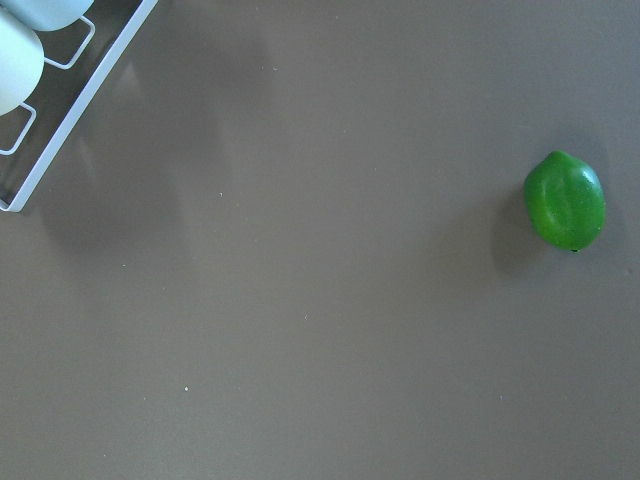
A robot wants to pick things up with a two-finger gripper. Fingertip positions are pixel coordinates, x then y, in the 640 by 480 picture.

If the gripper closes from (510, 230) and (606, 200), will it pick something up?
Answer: Yes

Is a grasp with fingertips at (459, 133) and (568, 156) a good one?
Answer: No

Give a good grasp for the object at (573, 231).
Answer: [[549, 262], [562, 143]]

